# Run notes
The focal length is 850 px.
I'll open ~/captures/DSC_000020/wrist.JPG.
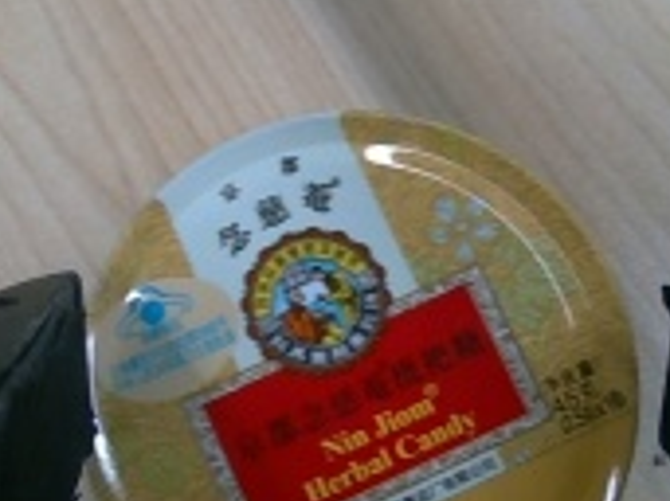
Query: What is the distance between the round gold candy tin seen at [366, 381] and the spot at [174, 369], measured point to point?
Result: 2.3 cm
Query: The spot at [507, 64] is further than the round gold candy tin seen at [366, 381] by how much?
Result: 3.1 cm
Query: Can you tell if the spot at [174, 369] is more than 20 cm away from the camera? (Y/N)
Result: N
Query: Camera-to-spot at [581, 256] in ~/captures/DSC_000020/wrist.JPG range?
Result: 10.8 cm
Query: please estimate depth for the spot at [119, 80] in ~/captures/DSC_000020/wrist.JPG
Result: 13.3 cm
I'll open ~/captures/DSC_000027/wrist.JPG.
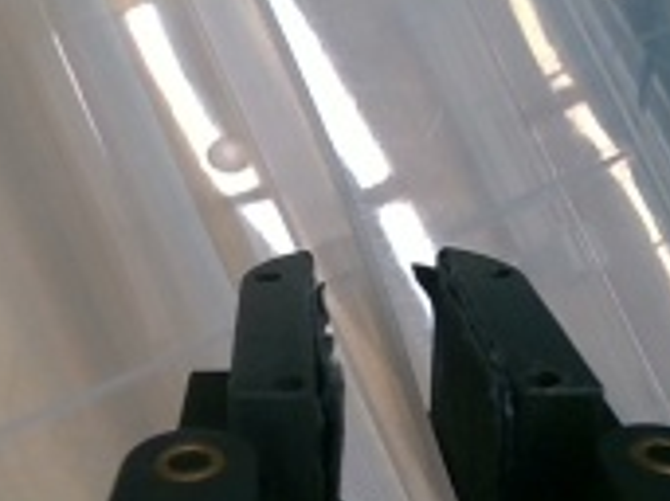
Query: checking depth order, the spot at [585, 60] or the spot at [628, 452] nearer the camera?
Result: the spot at [628, 452]
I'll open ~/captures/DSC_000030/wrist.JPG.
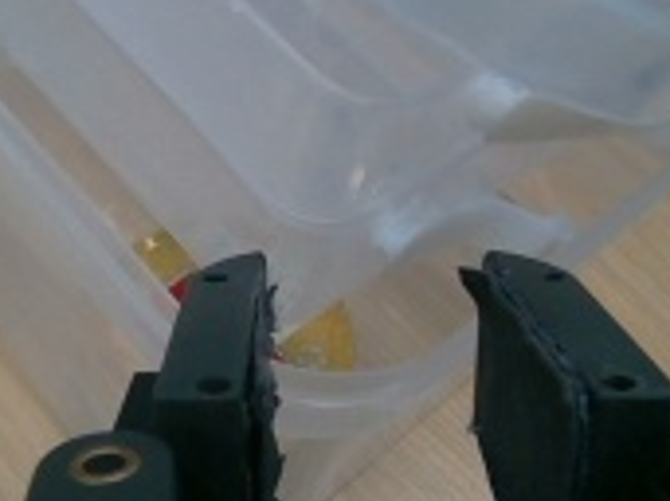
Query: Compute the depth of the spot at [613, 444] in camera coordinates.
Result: 7.3 cm
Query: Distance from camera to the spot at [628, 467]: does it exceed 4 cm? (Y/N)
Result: Y
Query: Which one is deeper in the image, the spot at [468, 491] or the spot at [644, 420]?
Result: the spot at [468, 491]
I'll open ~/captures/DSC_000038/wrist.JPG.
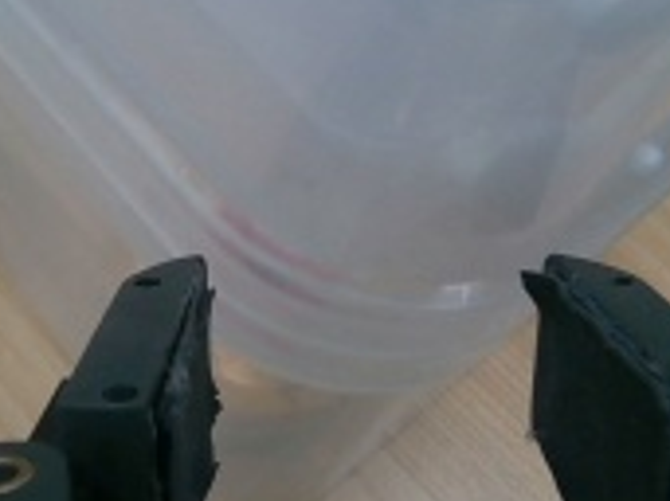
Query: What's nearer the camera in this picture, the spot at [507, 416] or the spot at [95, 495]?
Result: the spot at [95, 495]
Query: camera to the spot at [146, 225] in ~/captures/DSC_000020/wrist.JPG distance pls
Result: 10.7 cm
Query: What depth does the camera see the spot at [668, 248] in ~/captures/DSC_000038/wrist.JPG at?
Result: 27.9 cm
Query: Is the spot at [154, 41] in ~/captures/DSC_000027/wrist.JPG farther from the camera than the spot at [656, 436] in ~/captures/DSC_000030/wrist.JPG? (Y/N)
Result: Y
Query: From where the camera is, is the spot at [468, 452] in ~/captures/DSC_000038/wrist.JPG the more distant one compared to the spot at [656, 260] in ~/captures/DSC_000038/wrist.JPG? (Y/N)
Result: N
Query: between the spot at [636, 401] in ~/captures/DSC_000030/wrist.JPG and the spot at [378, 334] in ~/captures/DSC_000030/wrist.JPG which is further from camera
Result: the spot at [378, 334] in ~/captures/DSC_000030/wrist.JPG
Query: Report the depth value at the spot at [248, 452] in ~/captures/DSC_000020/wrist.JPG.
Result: 10.3 cm
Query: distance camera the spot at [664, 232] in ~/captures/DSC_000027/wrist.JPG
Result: 34.0 cm
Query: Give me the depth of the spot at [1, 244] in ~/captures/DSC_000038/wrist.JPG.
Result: 20.4 cm
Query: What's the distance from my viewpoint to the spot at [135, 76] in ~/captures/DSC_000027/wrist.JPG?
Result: 28.9 cm
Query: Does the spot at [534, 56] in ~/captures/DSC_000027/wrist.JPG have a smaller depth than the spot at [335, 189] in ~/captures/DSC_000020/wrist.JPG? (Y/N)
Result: N
